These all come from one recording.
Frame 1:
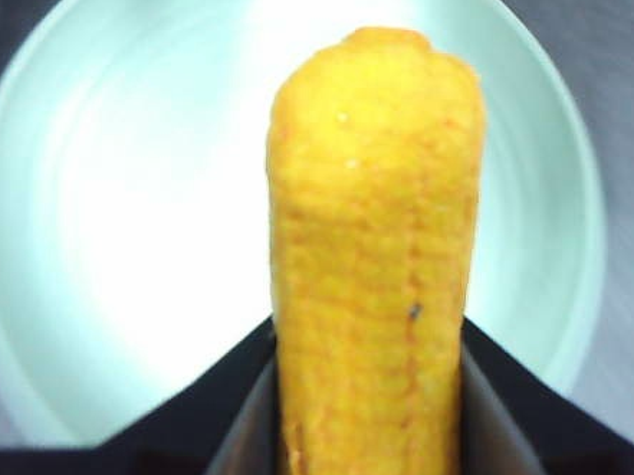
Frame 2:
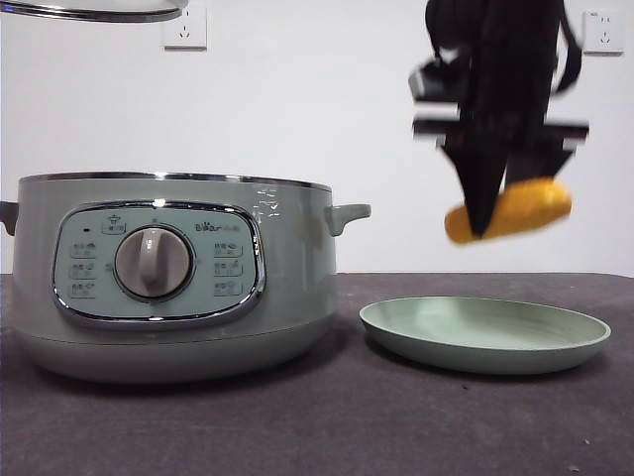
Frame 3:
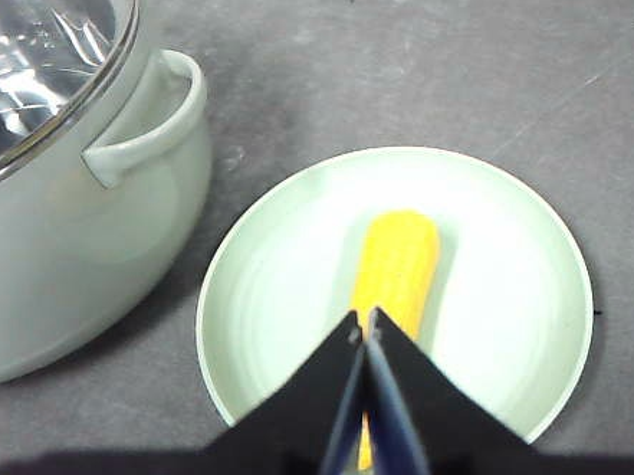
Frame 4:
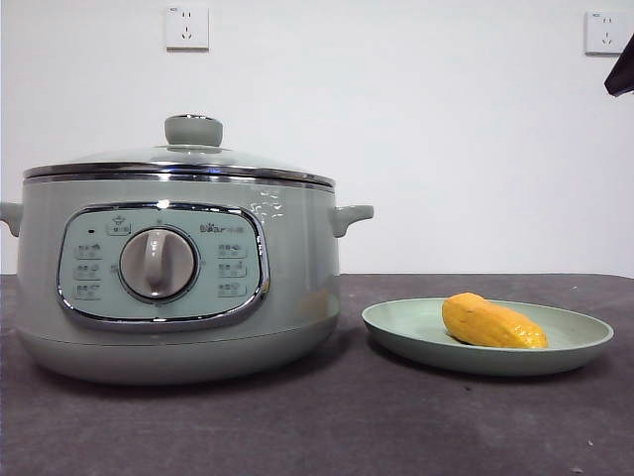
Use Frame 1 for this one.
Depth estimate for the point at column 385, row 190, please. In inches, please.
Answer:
3.5 inches.
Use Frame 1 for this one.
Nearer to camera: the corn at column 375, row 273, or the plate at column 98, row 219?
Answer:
The corn is nearer.
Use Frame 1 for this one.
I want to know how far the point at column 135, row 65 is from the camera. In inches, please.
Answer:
Somewhere near 8.4 inches.
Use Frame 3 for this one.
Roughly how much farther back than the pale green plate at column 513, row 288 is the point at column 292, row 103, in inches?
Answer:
Estimated 4.9 inches.
